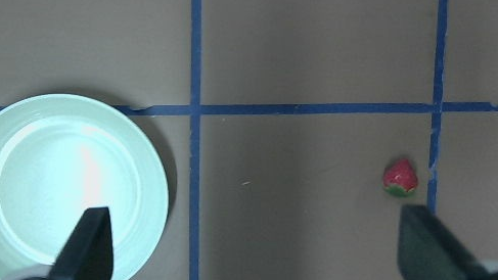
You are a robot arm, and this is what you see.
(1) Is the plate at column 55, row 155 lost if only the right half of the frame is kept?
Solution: yes
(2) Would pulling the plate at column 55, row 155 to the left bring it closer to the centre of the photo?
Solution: no
